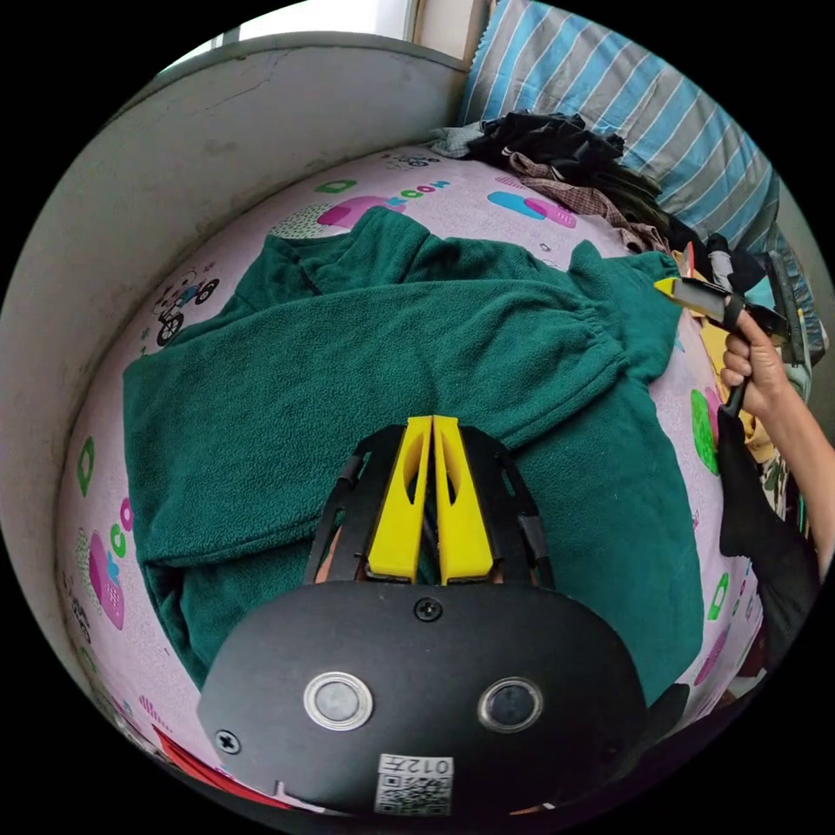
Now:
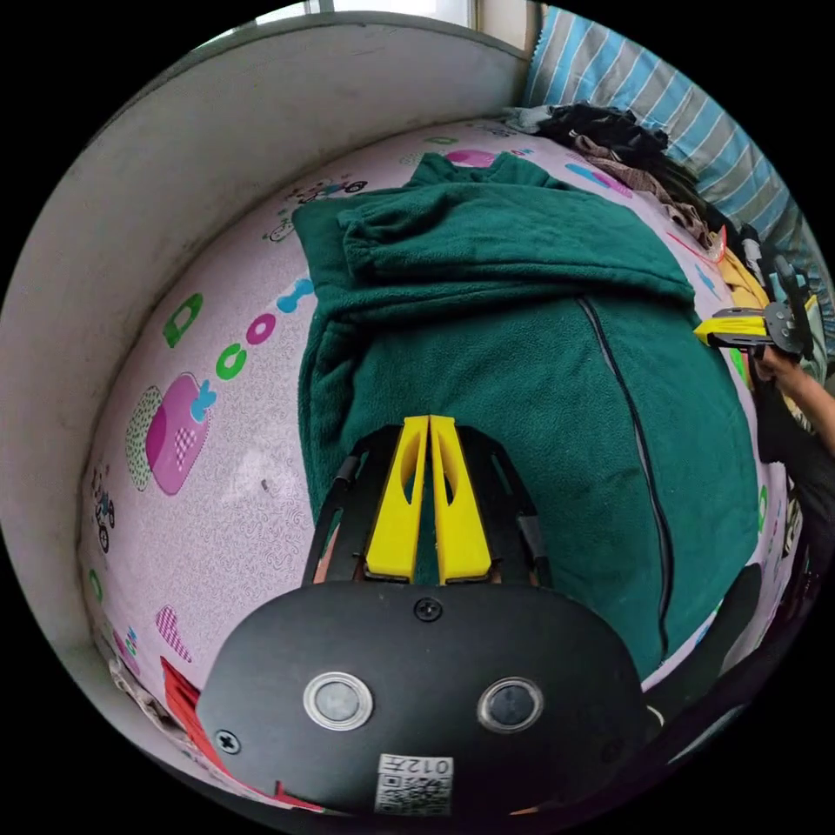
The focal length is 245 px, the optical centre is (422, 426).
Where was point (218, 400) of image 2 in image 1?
[121, 575]
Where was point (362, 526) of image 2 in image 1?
on the gripper
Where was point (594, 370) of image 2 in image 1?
hidden
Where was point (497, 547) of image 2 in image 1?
on the gripper
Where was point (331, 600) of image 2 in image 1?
on the gripper
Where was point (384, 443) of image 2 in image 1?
on the gripper
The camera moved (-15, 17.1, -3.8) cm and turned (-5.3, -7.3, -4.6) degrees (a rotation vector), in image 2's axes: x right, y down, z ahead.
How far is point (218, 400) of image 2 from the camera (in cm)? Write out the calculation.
Same point in image 1: (121, 575)
Lens distortion: too large to triangulate
Estimated depth ≈ 21.2 cm
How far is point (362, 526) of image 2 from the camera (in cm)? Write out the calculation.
Same point in image 1: it moves with the camera, so can't triangulate
Estimated depth ≈ 7.3 cm
